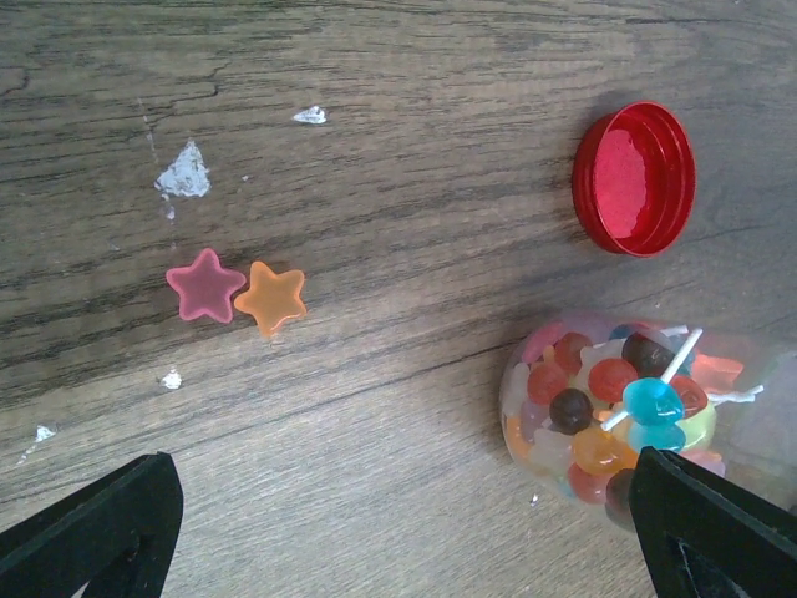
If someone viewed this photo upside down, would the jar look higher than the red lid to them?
Yes.
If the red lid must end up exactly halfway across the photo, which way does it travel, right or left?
Left.
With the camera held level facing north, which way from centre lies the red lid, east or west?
East.
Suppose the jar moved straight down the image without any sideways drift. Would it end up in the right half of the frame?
Yes.
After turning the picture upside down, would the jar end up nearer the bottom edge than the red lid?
No.
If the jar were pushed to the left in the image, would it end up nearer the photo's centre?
Yes.
